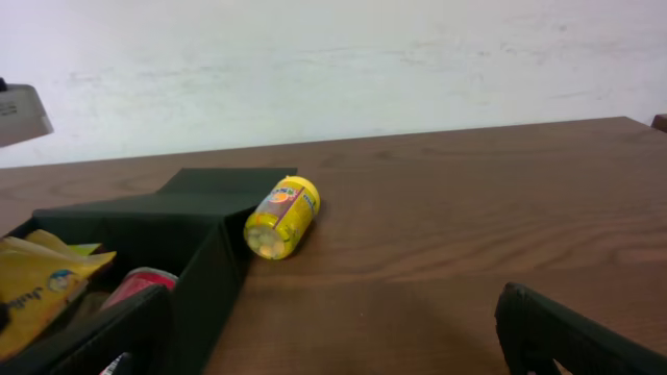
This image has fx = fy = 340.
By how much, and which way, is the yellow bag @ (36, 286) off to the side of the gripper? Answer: 195 mm to the left, more or less.
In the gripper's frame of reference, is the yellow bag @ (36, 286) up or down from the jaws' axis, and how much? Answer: Shift 82 mm down.
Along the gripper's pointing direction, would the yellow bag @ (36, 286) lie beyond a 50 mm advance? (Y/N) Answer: Y
